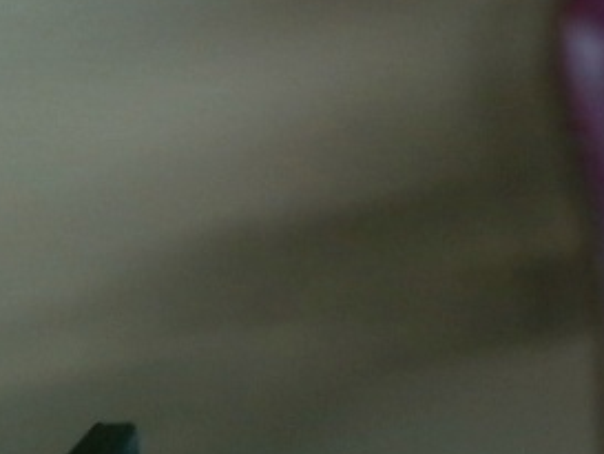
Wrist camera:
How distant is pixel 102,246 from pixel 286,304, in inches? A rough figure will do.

2

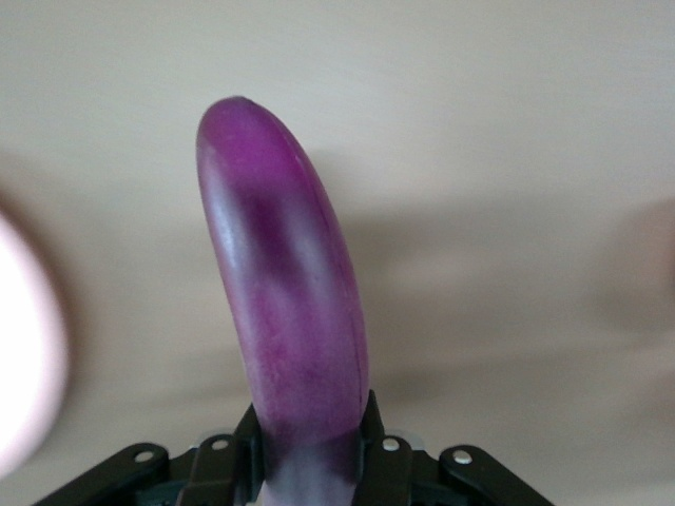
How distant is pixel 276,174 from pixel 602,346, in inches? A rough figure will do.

9

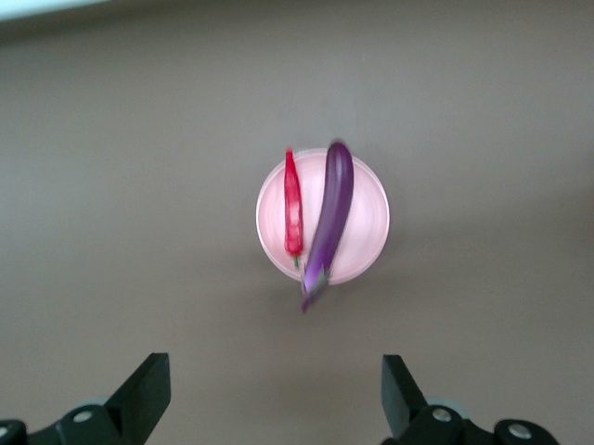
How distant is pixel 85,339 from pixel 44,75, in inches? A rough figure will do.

17

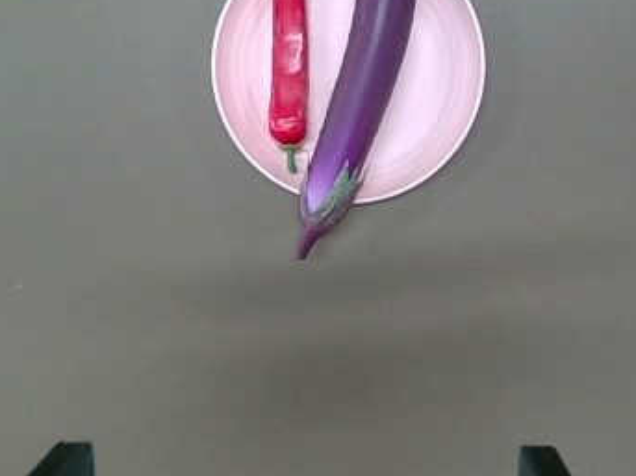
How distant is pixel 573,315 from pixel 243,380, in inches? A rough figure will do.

10

